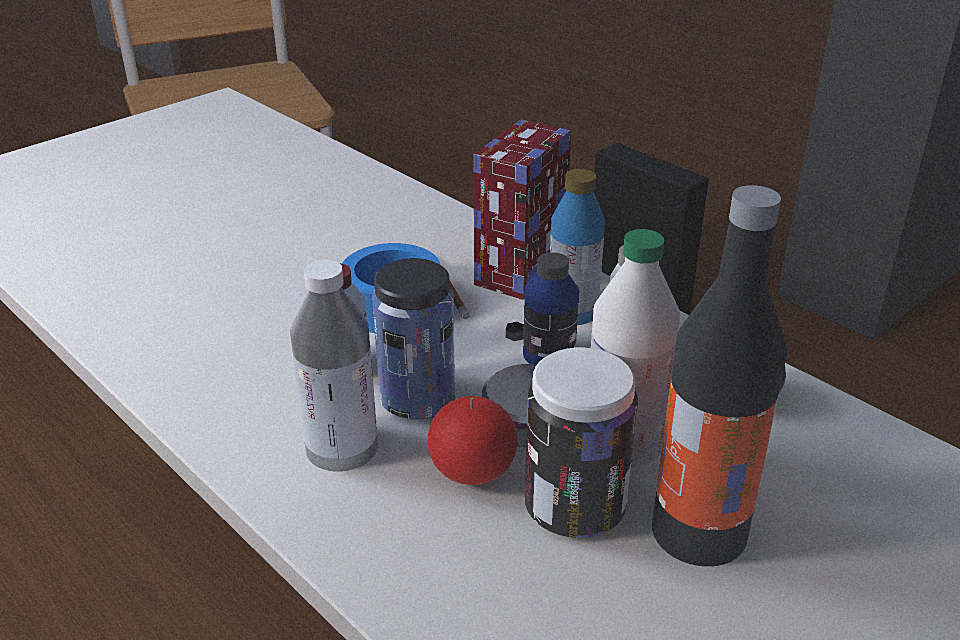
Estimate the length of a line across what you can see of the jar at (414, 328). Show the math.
True span ~ 14.7 cm
Opposite edges: (409, 258), (421, 418)
Apparent span = sqrt((421 - 409)**2 + (418 - 258)**2) = 160 px
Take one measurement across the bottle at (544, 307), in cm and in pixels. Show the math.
True span ~ 5.0 cm
Opposite edges: (524, 307), (577, 309)
Apparent span = sqrt((577 - 524)**2 + (309 - 307)**2) = 53 px
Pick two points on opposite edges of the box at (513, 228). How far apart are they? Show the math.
True span ~ 18.8 cm
Opposite edges: (505, 294), (526, 121)
Apparent span = sqrt((526 - 505)**2 + (294 - 121)**2) = 174 px
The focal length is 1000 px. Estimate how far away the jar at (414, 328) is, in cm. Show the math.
Distance = focal length * true span / apparent span = 1000 * 14.7 / 160 = 91.9 cm
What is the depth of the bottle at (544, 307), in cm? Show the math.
Distance = focal length * true span / apparent span = 1000 * 5.0 / 53 = 94.3 cm
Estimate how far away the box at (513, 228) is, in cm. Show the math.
Distance = focal length * true span / apparent span = 1000 * 18.8 / 174 = 108.0 cm
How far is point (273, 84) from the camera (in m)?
2.48
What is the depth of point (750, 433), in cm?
69.9
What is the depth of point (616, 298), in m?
0.77
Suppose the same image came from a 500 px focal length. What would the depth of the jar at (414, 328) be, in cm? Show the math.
Distance = focal length * true span / apparent span = 500 * 14.7 / 160 = 45.9 cm
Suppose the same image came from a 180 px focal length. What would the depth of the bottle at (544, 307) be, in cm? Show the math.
Distance = focal length * true span / apparent span = 180 * 5.0 / 53 = 17.0 cm
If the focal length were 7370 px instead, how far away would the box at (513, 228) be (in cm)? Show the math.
Distance = focal length * true span / apparent span = 7370 * 18.8 / 174 = 796.3 cm
